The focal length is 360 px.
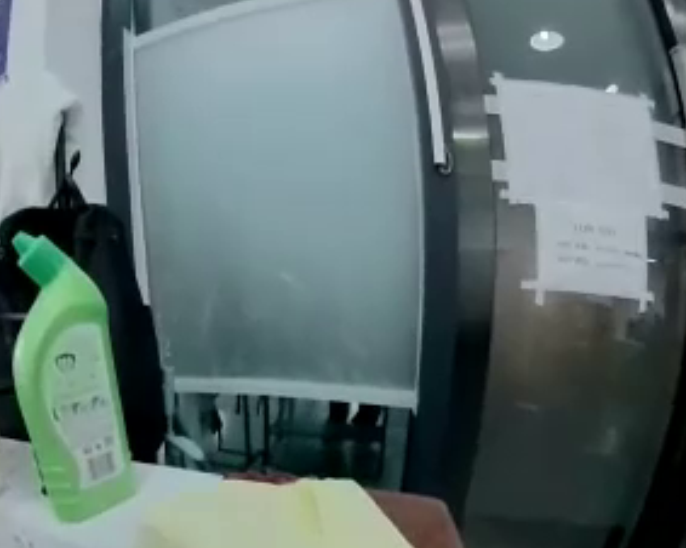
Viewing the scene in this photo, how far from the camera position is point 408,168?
1074 millimetres

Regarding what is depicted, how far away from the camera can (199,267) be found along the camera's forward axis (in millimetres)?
1124

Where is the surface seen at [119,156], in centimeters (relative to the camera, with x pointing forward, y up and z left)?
(110.9, 43.6, 68.6)

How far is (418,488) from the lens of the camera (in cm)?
92.5

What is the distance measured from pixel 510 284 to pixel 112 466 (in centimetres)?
99.1

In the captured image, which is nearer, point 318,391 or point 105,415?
point 105,415

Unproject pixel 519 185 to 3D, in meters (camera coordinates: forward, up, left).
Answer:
(1.006, 0.239, -0.452)

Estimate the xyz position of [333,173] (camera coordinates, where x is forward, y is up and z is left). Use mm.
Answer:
(1095, 280, 20)

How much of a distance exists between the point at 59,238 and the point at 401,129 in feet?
2.922

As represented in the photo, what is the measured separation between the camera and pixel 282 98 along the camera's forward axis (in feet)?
3.663

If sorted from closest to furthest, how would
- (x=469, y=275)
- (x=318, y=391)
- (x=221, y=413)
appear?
(x=469, y=275) → (x=318, y=391) → (x=221, y=413)

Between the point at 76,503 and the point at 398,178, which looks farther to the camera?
the point at 398,178

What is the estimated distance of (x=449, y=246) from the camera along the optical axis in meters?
0.956

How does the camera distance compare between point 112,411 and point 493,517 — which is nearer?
point 112,411

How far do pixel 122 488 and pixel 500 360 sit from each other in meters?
0.966

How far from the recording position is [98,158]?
1.003 m

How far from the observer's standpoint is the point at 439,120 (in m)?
0.949

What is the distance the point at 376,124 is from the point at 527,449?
96.9 centimetres

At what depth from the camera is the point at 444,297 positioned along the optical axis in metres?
0.956

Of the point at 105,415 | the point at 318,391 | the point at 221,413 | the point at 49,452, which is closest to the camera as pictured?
the point at 49,452

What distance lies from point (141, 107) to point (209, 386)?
3.232ft

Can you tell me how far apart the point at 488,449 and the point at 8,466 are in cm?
110.8

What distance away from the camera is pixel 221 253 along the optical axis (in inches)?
44.03
